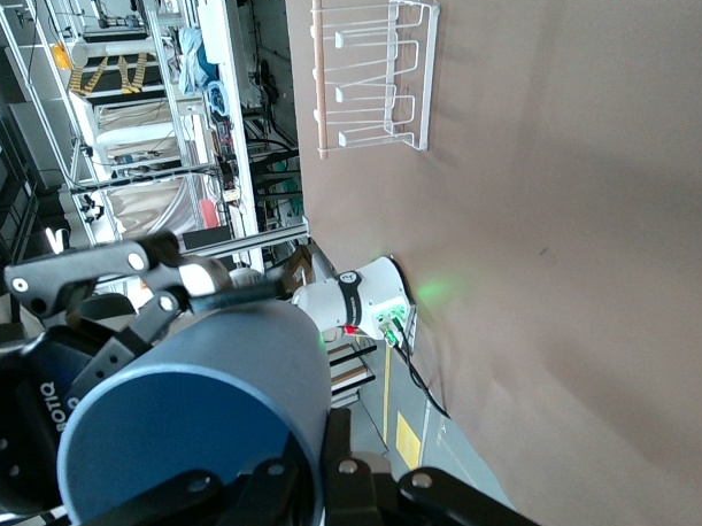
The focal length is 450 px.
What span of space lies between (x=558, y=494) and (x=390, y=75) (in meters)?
0.805

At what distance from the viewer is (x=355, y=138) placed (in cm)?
103.9

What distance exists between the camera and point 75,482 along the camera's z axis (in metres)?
0.136

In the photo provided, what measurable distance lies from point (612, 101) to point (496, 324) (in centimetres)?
40.2

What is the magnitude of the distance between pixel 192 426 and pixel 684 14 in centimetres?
51.4

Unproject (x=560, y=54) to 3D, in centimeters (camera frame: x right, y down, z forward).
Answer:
(24.7, -24.6, 52.4)

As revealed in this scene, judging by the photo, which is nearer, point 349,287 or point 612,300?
point 612,300

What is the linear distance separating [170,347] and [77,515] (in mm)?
59

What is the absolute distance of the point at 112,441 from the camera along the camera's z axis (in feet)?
0.490

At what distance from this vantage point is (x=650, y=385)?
1.684 ft

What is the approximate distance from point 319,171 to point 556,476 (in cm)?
106.9

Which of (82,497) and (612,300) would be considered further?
(612,300)

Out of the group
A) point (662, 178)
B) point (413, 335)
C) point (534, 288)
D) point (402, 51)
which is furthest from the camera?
point (413, 335)

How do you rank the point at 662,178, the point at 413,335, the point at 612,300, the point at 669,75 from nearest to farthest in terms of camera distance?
the point at 669,75 < the point at 662,178 < the point at 612,300 < the point at 413,335

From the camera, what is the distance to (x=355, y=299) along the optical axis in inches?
39.84

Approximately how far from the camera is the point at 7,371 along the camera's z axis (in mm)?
194

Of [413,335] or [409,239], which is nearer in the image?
[409,239]

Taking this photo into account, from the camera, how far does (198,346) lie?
0.138 m

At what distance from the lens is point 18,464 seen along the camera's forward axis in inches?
7.66

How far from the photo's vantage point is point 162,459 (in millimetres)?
165

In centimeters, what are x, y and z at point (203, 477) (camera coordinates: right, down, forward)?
(-3.7, 5.4, 11.1)

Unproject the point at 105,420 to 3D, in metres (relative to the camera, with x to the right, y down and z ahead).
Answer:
(-0.082, 0.053, 0.147)
